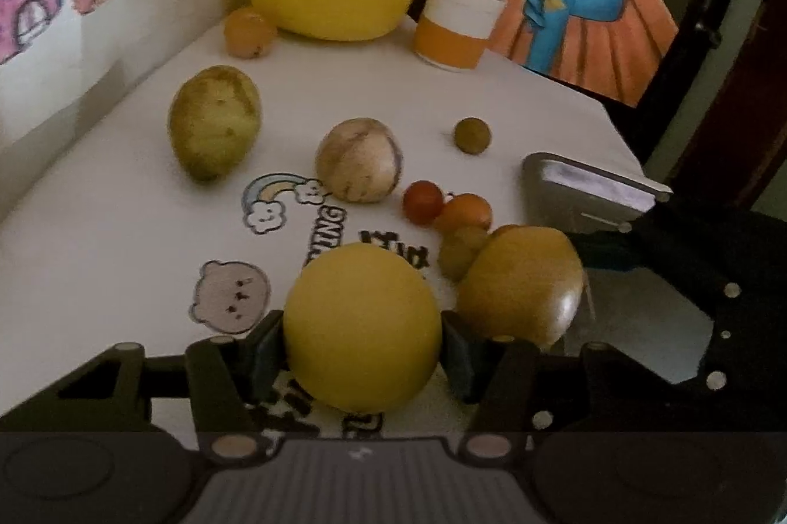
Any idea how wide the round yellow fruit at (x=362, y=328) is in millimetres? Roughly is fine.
51 mm

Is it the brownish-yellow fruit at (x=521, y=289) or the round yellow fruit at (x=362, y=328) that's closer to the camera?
the round yellow fruit

